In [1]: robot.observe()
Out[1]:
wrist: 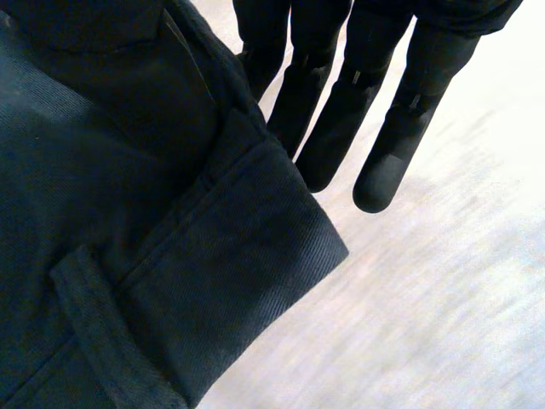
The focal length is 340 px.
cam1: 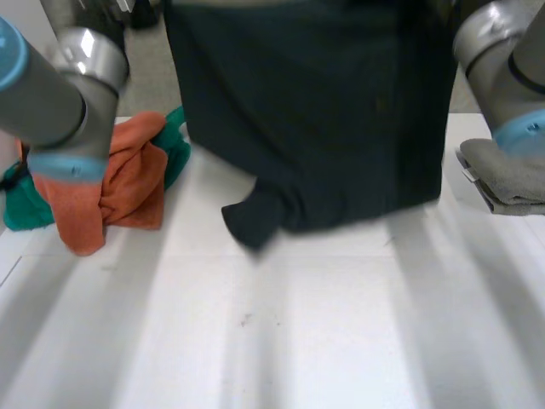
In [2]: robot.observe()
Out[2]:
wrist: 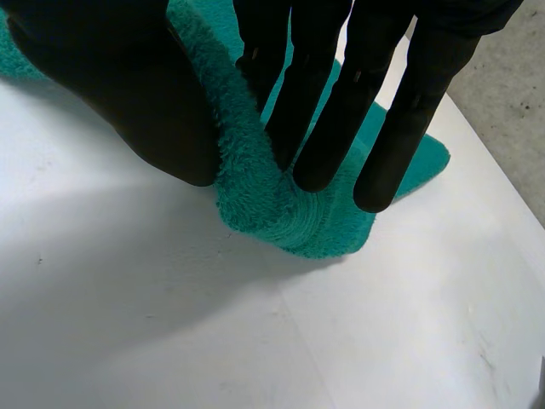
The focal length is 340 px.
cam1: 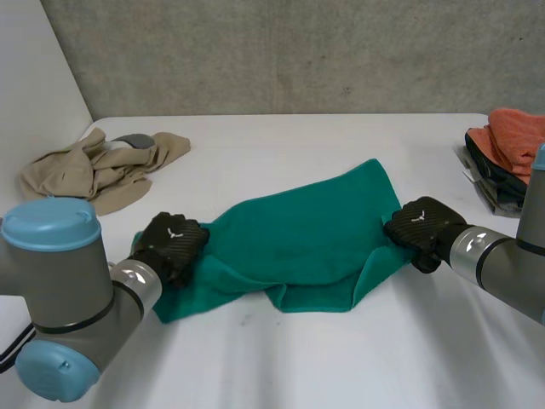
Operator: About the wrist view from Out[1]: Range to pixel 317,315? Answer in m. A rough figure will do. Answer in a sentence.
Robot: It's about 0.43 m away.
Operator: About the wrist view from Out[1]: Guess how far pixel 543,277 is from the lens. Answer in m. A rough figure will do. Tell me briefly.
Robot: 0.39 m from the camera.
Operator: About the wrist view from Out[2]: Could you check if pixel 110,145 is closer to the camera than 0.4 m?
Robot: yes
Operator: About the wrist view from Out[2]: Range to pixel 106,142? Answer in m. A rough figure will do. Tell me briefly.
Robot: Depth: 0.17 m.
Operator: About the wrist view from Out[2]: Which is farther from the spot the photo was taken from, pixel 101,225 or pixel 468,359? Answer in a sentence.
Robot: It's pixel 468,359.
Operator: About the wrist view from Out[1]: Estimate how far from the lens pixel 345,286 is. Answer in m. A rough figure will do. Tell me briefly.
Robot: 0.43 m, roughly.
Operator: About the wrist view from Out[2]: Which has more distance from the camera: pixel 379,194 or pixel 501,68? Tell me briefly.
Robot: Farther: pixel 501,68
